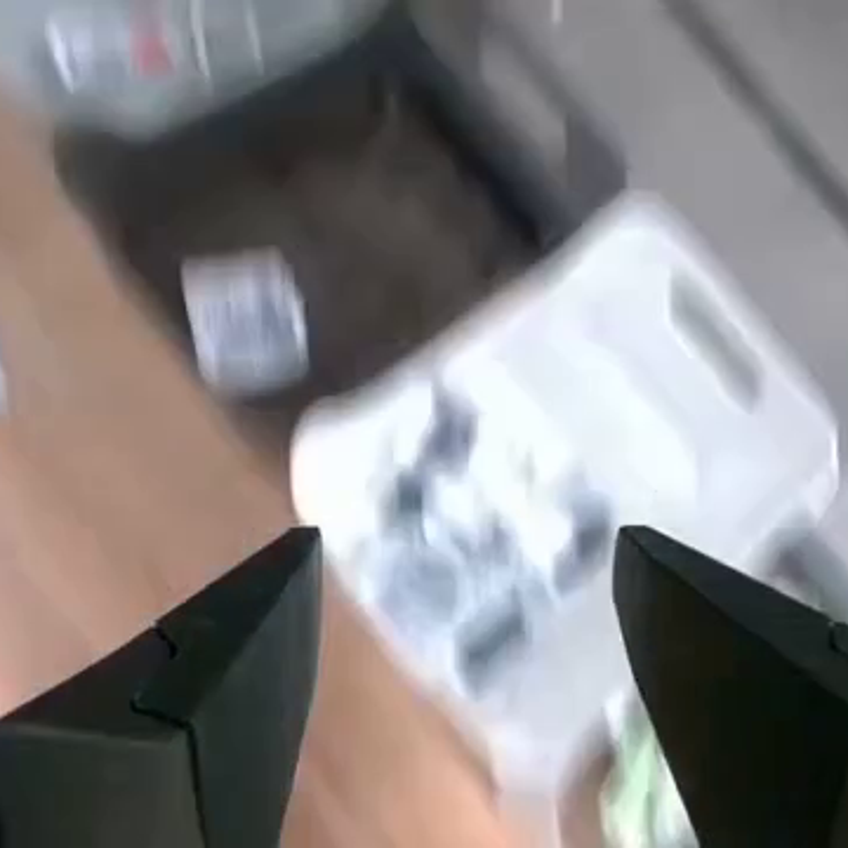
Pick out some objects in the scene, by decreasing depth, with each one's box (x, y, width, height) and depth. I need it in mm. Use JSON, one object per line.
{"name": "dark gray plastic bin", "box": [57, 2, 567, 453], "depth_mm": 381}
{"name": "white plastic tray", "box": [292, 196, 547, 598], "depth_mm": 367}
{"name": "small white packet", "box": [45, 2, 151, 92], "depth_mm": 356}
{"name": "small white packet", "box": [181, 250, 128, 146], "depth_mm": 336}

